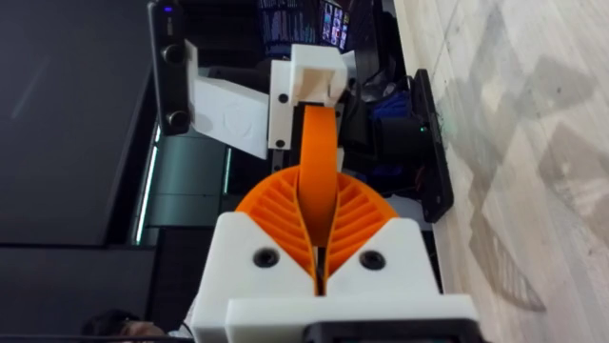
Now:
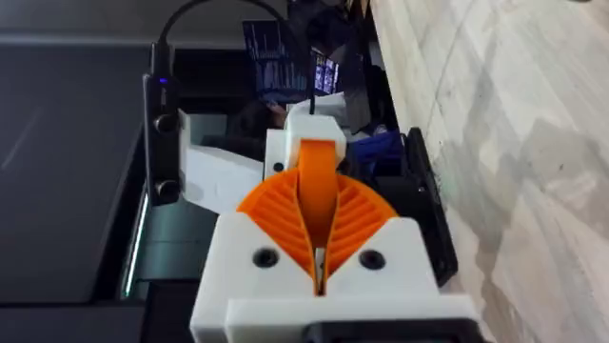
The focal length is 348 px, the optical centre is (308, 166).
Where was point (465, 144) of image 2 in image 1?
[470, 80]
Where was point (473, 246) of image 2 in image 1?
[467, 181]
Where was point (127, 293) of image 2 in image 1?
[138, 239]
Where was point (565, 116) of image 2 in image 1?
[569, 40]
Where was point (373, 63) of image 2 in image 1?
[384, 9]
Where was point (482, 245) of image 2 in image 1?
[476, 180]
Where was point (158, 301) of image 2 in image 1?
[168, 245]
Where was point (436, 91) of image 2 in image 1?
[445, 31]
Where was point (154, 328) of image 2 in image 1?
[164, 269]
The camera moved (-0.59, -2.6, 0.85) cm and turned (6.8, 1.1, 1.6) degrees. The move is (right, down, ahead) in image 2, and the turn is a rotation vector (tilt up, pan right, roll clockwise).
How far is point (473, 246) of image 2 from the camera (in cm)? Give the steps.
In image 1: (467, 181)
Lens distortion: small
Corrected for the turn = (467, 181) rotated by (-6.8, -1.1, -1.6) degrees = (462, 218)
Parallax in y = 218 - 246 = -28 px
Pixels from centre = 218 - 166 = 52 px
Depth = (focal length * move down - pixels from centre * move ahead) / parallax = (348 * (-2.6) - 52 * 0.85) / (-28) = (-904.8 - 44.2) / (-28) = -949 / (-28) = 33.9 cm
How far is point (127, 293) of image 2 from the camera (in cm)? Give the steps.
In image 1: (138, 239)
Lens distortion: small
Corrected for the turn = (138, 239) rotated by (-6.8, -1.1, -1.6) degrees = (126, 289)
Parallax in y = 289 - 293 = -4 px, too small to triangulate
Estimated depth ~ 226.6 cm
